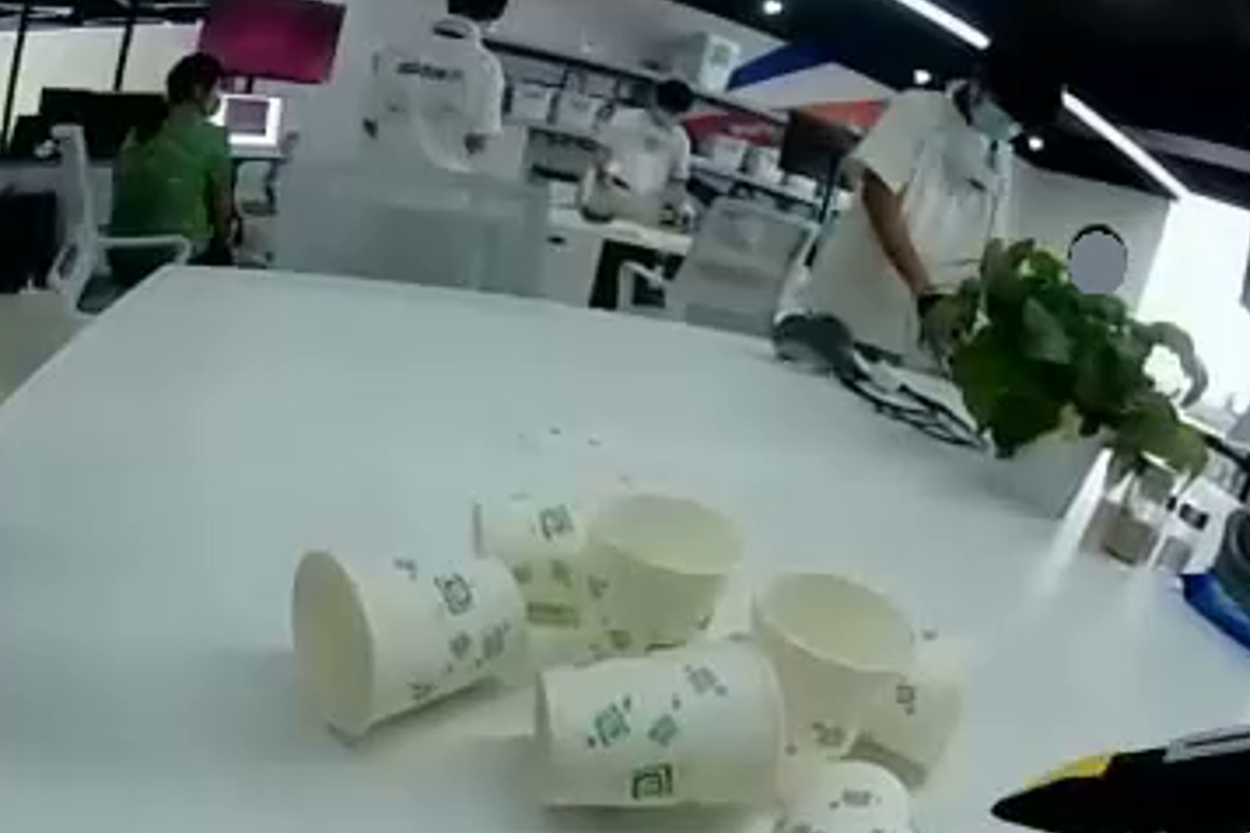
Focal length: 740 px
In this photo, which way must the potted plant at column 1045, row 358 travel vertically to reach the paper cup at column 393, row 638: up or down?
down
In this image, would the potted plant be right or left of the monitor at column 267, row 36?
right
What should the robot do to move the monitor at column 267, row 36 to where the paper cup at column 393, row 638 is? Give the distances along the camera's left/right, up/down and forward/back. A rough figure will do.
right: 1174 mm, down: 1656 mm, back: 1568 mm
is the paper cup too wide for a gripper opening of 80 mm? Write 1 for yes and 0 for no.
0
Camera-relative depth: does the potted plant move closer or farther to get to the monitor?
farther
